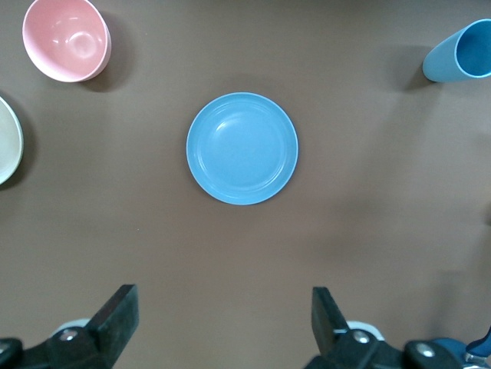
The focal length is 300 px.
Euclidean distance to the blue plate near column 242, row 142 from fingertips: 405 millimeters
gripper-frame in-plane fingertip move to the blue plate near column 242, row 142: 6 millimeters to the right, then 94 millimeters up
